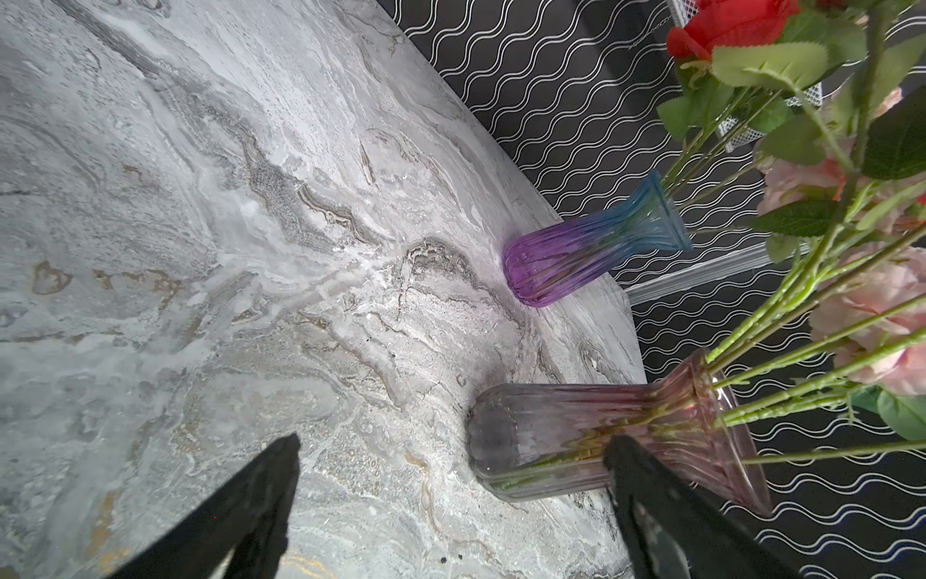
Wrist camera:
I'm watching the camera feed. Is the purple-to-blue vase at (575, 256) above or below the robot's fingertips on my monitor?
Above.
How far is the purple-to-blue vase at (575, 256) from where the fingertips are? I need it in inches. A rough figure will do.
15 in.
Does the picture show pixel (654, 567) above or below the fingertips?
Below.
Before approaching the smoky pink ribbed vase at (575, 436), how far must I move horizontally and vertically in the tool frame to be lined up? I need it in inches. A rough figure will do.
Right by 4 in; down by 6 in.
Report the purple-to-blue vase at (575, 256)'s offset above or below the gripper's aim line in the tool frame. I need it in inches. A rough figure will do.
Down by 4 in.
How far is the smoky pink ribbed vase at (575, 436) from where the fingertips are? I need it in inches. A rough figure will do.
8 in.
